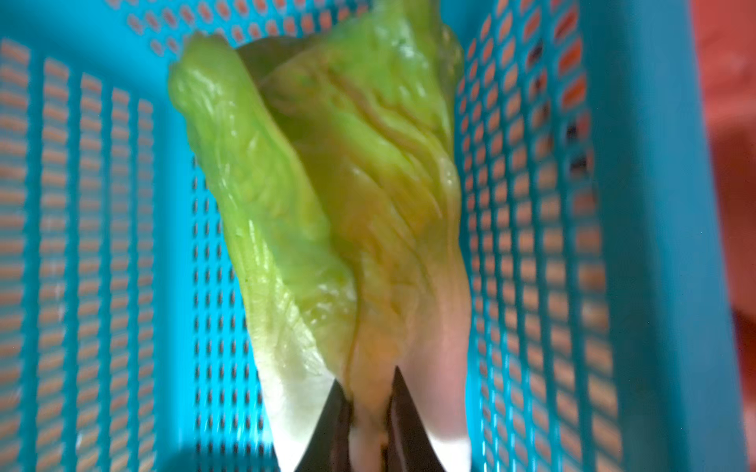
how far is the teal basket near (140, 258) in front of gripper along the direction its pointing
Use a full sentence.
Looking down the gripper's axis, the fingertips are behind the teal basket by 8.2 centimetres.
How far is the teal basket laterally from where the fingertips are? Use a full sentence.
The off-center distance of the teal basket from the gripper centerline is 15.0 centimetres left.
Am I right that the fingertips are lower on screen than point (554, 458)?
No.
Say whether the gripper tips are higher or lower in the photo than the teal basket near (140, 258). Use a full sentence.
In the photo, the gripper tips appear lower than the teal basket near (140, 258).
